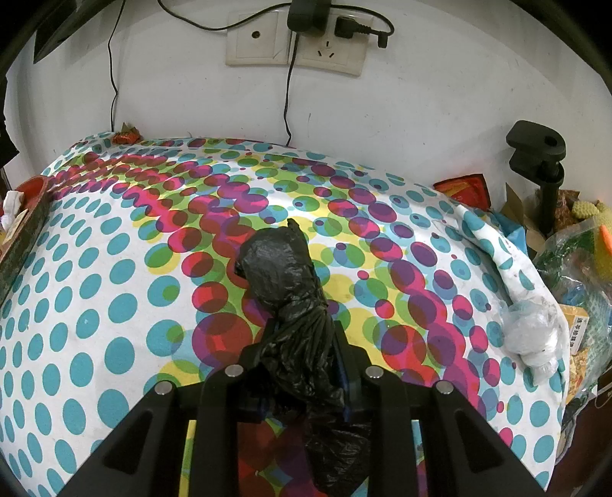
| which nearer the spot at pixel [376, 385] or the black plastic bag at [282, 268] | the spot at pixel [376, 385] |
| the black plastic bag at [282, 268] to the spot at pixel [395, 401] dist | 8cm |
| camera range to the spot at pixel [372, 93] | 21cm |
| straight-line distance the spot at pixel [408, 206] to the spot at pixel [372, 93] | 14cm |
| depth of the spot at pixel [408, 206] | 23cm |
